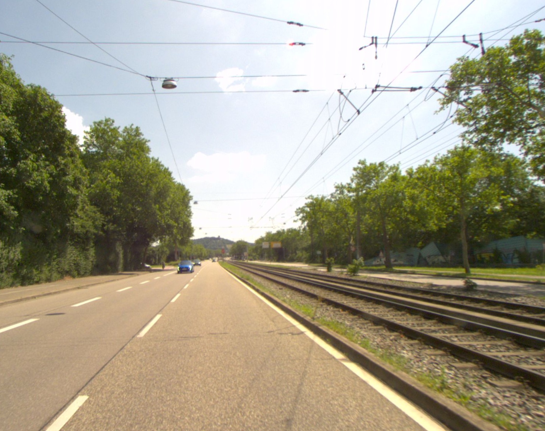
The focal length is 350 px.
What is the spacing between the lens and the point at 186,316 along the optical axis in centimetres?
977

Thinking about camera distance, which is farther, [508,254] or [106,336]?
[508,254]

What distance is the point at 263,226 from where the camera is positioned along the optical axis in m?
50.1

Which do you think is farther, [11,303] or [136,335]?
[11,303]

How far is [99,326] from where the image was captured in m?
8.34

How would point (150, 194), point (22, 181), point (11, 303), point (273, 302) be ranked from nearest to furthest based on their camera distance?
point (273, 302) < point (11, 303) < point (22, 181) < point (150, 194)

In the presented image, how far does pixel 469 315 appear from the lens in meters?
9.97

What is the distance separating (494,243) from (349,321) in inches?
2213

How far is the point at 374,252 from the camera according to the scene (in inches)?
2978

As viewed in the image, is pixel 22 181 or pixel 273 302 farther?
pixel 22 181

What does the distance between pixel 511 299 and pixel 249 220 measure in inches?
1509

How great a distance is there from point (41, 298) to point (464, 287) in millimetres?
20587

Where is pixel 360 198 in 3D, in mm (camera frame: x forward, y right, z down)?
(44944, 9854, -1826)

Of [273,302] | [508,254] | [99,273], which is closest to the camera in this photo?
[273,302]

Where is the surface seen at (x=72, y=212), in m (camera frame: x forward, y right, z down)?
(25.31, -15.66, -0.37)

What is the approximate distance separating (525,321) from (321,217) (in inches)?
2121

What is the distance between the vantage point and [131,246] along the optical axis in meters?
46.7

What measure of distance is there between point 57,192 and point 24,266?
532 centimetres

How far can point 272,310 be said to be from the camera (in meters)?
10.9

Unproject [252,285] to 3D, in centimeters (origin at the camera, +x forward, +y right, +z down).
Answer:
(1799, -119, 363)

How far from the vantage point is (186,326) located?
8276 millimetres

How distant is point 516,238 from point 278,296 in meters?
52.9

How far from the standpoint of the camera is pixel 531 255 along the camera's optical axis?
53.9m
